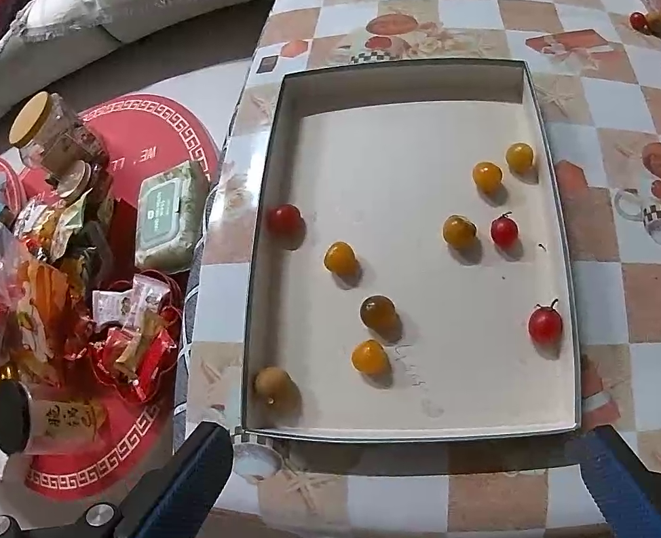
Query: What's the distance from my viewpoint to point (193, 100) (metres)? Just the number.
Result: 1.204
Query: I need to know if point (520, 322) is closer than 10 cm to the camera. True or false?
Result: false
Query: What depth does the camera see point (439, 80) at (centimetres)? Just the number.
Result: 32.9
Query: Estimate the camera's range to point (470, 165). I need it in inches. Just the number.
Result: 12.1
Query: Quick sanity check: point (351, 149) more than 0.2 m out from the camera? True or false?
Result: true
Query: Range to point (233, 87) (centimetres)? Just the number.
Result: 117.5
